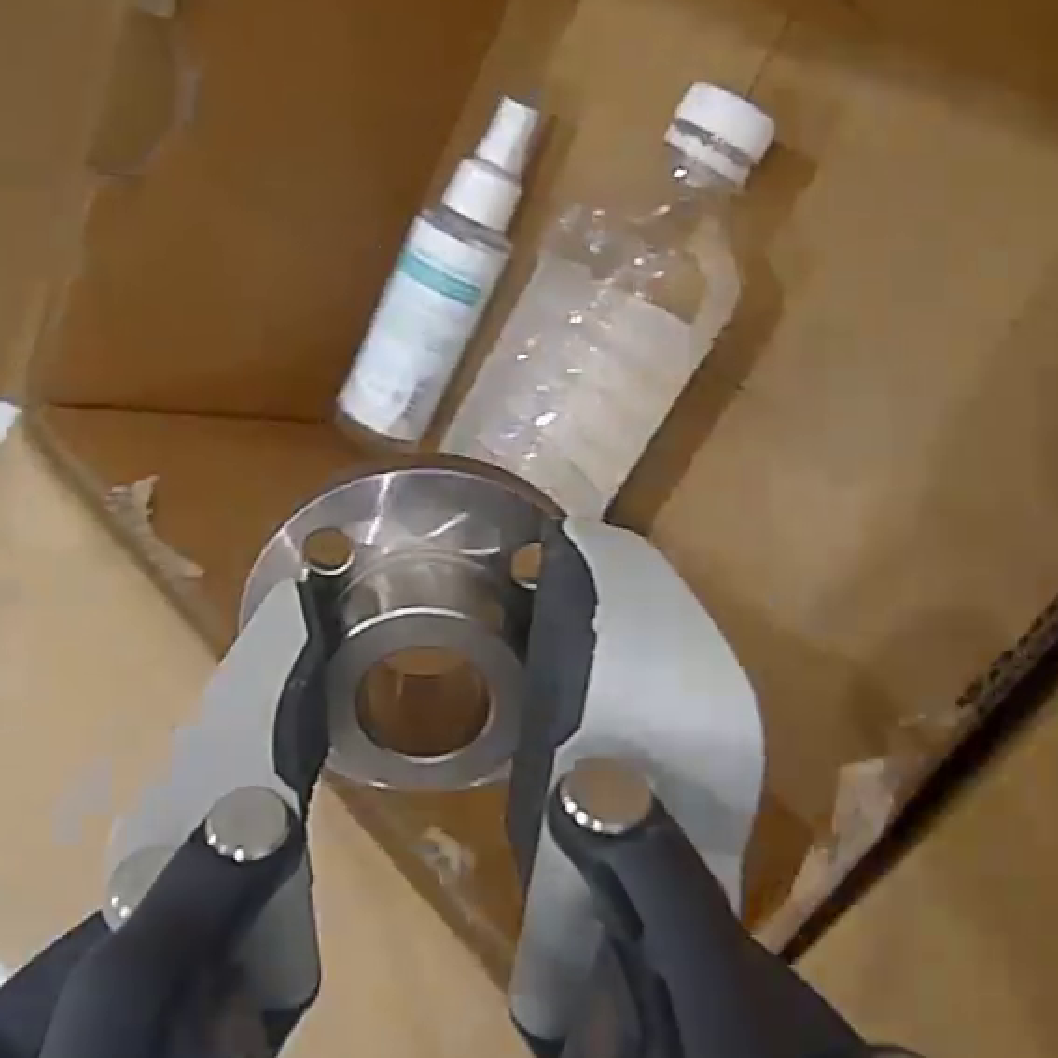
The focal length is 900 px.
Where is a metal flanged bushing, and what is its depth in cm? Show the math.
Pixel: (424, 605)
Edge pixels: (362, 782), (412, 467)
Size in the image = √((412 - 362)² + (782 - 467)²) = 319 px
Real size ≈ 4.6 cm
Distance from the camera = focal length · real size / size in the image = 900 · 4.6 / 319 = 13.0 cm
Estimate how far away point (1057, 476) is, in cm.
25.0
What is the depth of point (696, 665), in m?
0.100
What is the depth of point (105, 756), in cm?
26.3
